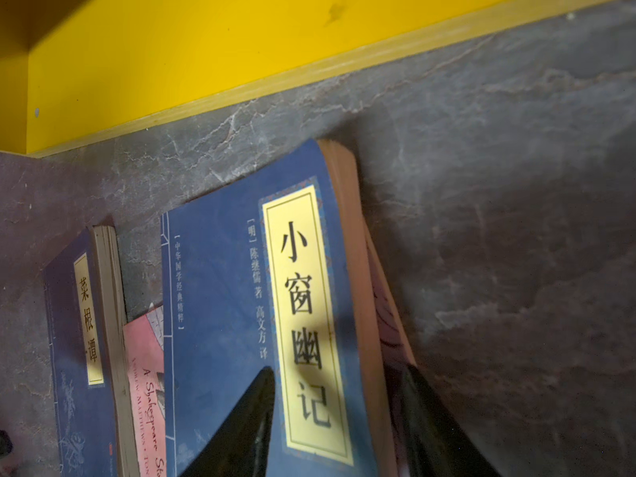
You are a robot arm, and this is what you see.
Input: If this photo is mirrored horizontally, which side of the navy book @ (268, 295) will the pink book @ (144, 350) be on, right or left?
1. right
2. left
Output: 1. right
Input: From the camera's view, is it false that the pink book @ (144, 350) is to the left of the gripper?
1. yes
2. no
Output: 2. no
Input: If both were identical tools, which would look smaller to this wrist camera, the navy book @ (268, 295) or the pink book @ (144, 350)?
1. the pink book
2. the navy book
Output: 1. the pink book
